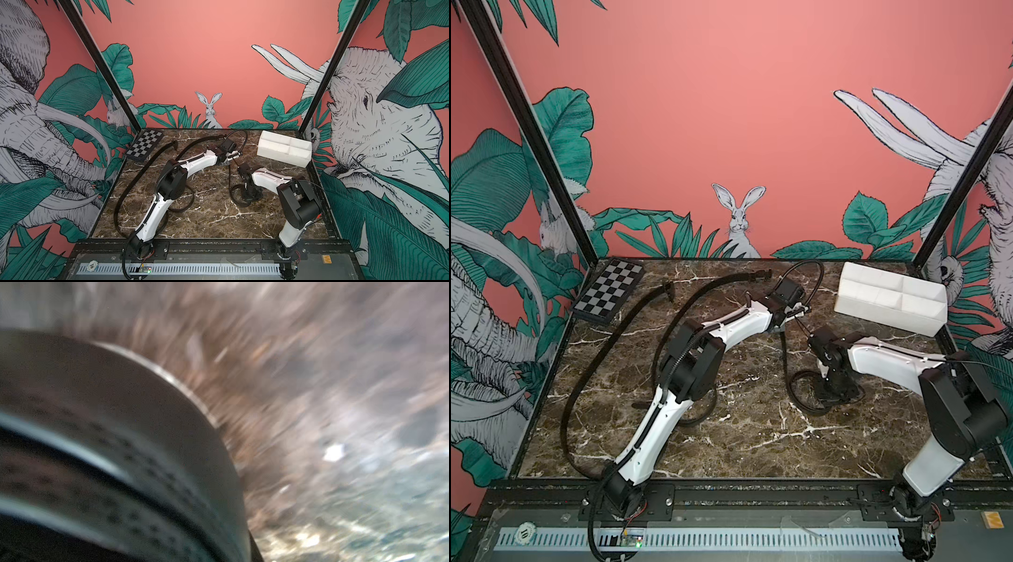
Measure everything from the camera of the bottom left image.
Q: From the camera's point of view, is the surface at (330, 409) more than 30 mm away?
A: yes
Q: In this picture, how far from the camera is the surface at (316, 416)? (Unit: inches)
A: 2.5 in
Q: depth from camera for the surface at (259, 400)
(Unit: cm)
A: 6.1 cm
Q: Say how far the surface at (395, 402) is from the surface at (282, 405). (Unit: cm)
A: 3.7 cm
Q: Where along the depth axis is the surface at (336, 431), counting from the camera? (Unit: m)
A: 0.067 m
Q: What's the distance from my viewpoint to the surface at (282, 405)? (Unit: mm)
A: 62 mm
